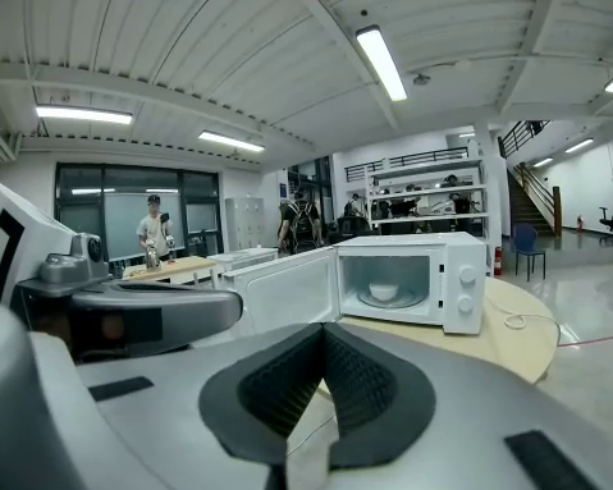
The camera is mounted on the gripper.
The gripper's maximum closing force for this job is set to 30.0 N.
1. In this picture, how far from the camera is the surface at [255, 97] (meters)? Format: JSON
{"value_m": 2.24}
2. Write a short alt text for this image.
Wrist-camera view of a robot gripper facing an open microwave in a workshop.
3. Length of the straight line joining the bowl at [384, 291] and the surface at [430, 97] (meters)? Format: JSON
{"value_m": 3.29}
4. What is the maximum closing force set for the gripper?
30.0 N
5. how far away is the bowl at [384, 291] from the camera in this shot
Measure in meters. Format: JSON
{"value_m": 0.62}
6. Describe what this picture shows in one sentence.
A robot gripper is in front of a round table holding an open white microwave with a bowl inside, in a large indoor workspace with people and shelves in the background.
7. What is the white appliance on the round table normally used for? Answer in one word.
Heating
